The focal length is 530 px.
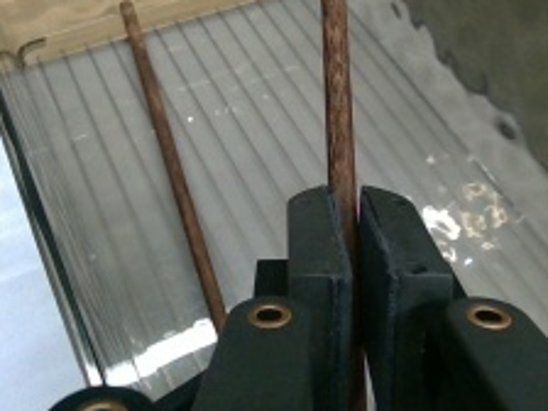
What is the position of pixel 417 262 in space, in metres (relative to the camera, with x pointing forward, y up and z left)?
(0.079, -0.009, -0.022)

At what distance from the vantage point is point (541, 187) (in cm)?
18.6

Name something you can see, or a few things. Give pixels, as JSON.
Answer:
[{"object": "thin brown chopstick", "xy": [341, 89]}]

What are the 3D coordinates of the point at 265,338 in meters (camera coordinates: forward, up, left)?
(0.067, -0.017, 0.001)

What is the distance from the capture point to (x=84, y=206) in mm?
194

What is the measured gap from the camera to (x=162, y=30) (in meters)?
0.239

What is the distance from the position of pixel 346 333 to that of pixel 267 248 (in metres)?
0.111

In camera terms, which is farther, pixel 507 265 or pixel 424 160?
pixel 424 160

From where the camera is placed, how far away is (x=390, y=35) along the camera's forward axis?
0.235m

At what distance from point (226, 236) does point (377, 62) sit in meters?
0.108

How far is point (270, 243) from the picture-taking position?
0.189 m

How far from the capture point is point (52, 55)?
9.01 inches

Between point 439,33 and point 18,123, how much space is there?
155 mm

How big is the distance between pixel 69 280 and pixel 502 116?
15.9cm

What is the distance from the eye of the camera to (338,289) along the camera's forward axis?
0.254 feet

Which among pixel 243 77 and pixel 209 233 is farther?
pixel 243 77

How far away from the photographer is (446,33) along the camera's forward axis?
20.3cm

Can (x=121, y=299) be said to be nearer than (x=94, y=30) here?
Yes
